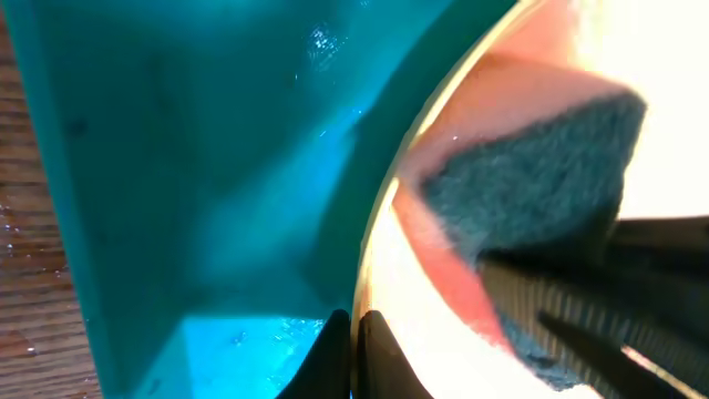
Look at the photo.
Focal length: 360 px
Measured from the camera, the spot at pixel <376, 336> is 7.6 cm away.
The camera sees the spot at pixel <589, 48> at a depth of 8.9 cm.
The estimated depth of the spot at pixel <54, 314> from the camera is 8.2 cm.
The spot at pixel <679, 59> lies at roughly 9.7 cm from the camera.
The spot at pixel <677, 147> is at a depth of 10.9 cm.
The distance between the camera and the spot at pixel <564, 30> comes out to 8.6 cm.
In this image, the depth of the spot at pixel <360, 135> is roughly 8.3 cm.
